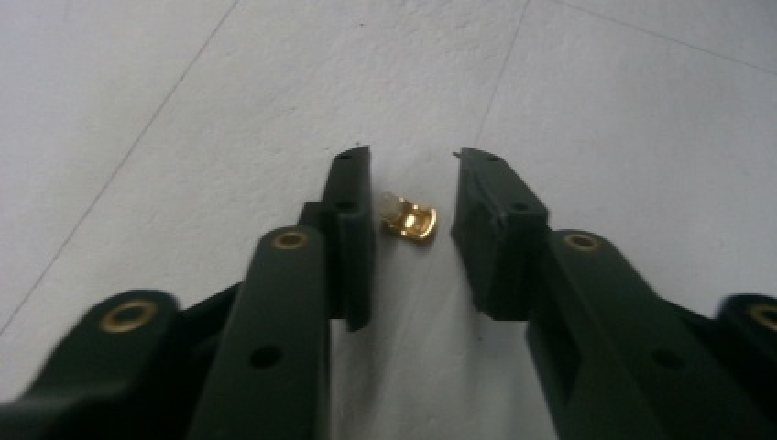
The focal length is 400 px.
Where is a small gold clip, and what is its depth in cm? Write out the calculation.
Location: (409, 219)
Endpoints: (380, 208), (433, 229)
Size in the image = sqrt((433 - 380)**2 + (229 - 208)**2) = 57 px
Actual size ~ 1.5 cm
Depth = focal length * actual size / size in the image = 400 * 1.5 / 57 = 10.5 cm
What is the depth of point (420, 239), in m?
0.106
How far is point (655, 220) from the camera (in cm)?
11.0
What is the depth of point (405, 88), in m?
0.123
